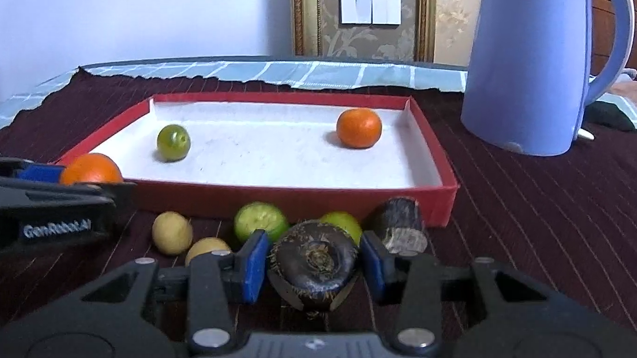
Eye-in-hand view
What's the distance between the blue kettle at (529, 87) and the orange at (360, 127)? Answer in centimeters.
~18 cm
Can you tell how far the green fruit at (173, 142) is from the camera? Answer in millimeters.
That's 308 mm.
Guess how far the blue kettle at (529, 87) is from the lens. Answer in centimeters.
Looks like 31 cm.
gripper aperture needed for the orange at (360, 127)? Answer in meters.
Maybe 0.04 m.
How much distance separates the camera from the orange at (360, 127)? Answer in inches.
Maybe 13 in.
